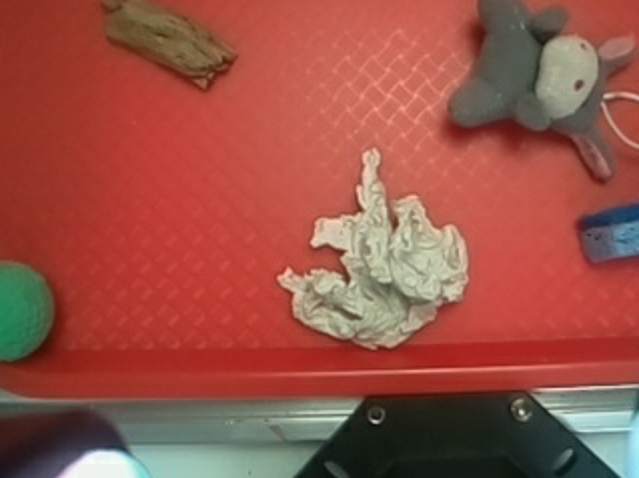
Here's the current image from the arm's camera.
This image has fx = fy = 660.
- estimated depth of the crumpled white paper: 0.266 m.
- the spot at (x=235, y=187) depth value: 0.287 m.
- distance from camera to the spot at (x=377, y=293): 0.272 m.
- red tray in frame: Yes.
- grey plush mouse position in the image: (x=535, y=79)
